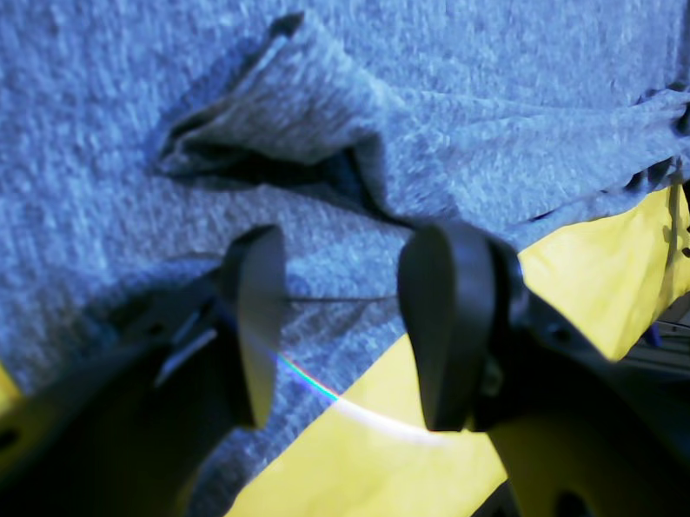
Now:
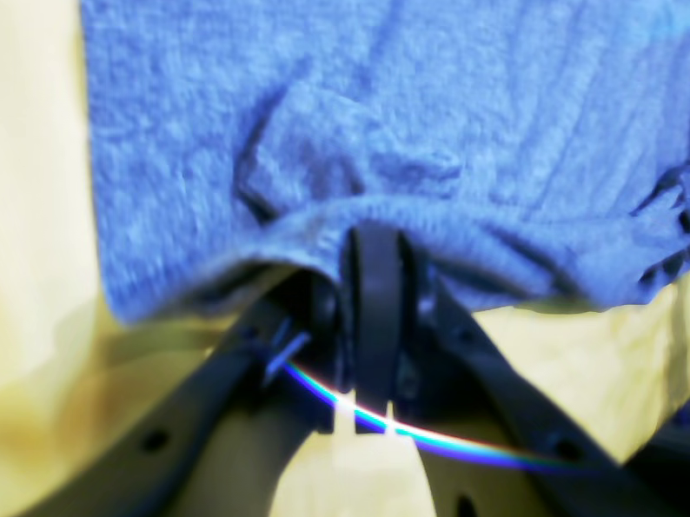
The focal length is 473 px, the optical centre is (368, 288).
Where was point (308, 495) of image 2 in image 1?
hidden
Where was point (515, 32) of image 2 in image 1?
out of view
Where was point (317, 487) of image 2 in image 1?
hidden
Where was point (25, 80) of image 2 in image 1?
out of view
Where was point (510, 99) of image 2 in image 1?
out of view
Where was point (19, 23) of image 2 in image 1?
out of view
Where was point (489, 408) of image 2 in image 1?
on the gripper
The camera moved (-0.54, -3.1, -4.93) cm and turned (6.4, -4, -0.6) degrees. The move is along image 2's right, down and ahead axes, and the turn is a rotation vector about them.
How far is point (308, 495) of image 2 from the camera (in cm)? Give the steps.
Same point in image 1: hidden, so can't triangulate
Depth by eye: about 18.4 cm
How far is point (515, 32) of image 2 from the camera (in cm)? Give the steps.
Same point in image 1: out of view, so can't triangulate
Depth by eye: about 26.2 cm
